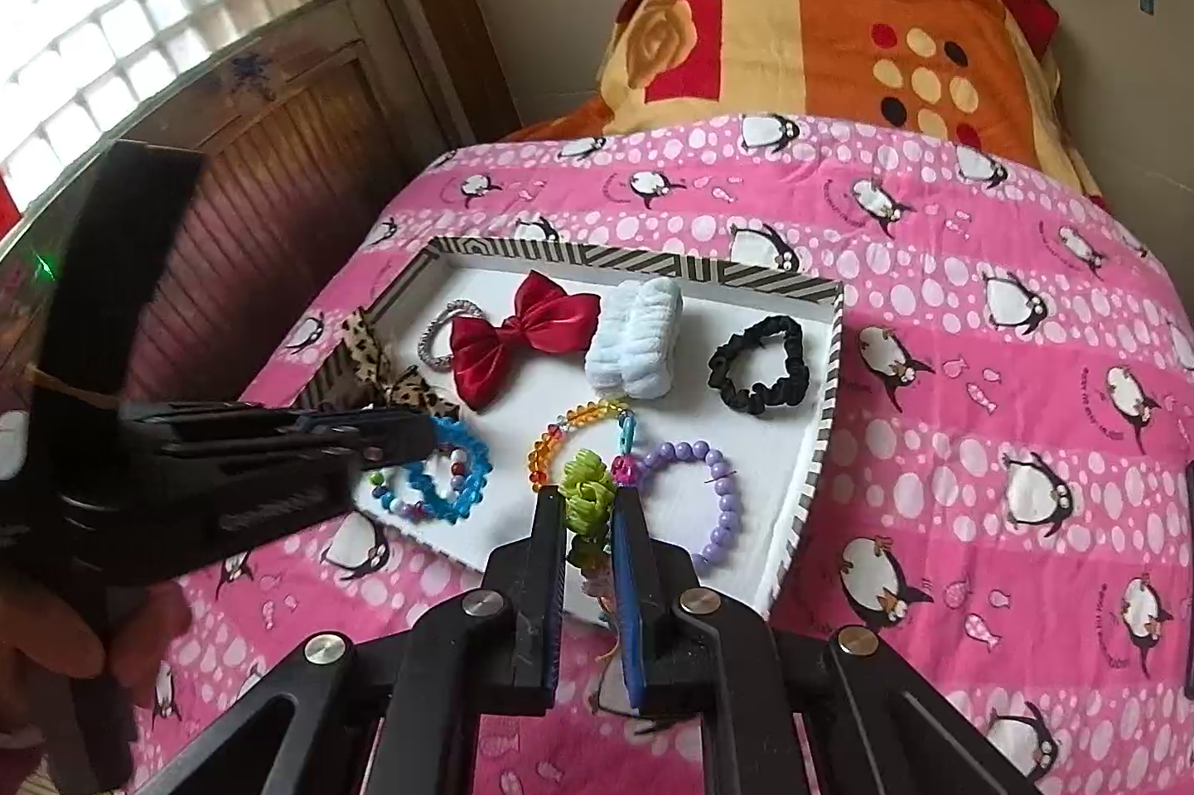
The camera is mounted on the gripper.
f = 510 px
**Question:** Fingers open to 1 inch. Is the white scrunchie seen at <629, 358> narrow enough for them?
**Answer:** no

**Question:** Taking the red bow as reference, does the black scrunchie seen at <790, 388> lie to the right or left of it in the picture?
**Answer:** right

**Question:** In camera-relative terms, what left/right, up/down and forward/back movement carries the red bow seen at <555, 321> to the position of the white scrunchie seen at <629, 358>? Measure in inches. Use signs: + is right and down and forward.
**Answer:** [+1.7, +1.0, -2.1]

